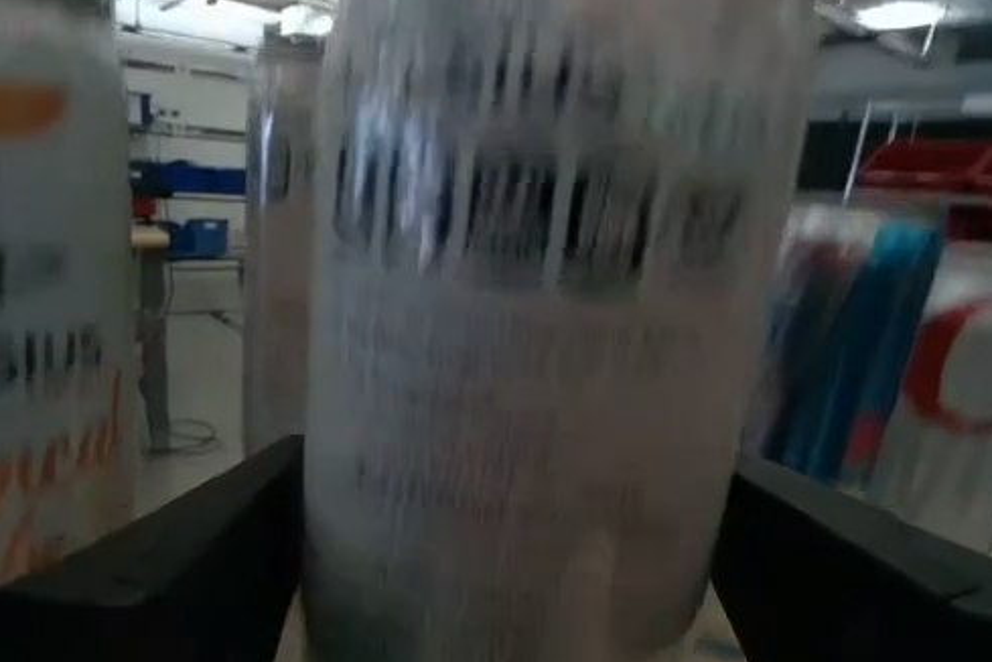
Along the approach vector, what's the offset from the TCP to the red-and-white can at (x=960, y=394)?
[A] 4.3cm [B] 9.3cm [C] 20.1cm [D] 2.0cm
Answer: B
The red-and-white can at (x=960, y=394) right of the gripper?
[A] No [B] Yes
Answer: B
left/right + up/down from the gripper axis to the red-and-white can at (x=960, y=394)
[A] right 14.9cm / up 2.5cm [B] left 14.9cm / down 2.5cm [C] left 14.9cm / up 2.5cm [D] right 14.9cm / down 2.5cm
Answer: D
